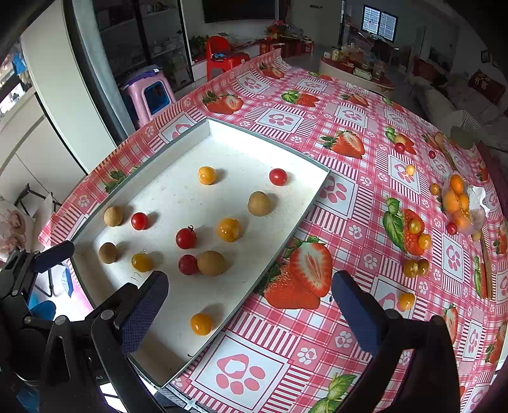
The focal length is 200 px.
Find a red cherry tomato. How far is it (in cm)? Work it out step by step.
Pixel: (186, 240)
Endpoints: (182, 228), (189, 248)
Size in pixels = √((189 - 182)² + (248 - 228)²) = 21 px
Physical size ≈ 2.1 cm
Distance from the camera = focal length × physical size / size in pixels = 200 × 2.1 / 21 = 20.0 cm
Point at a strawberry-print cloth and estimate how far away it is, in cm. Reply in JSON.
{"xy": [286, 356], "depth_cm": 14.7}
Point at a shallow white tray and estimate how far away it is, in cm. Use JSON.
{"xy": [164, 188], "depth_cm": 24.6}
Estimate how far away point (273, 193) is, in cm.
23.6
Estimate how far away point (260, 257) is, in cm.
19.6
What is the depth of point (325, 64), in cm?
119.9
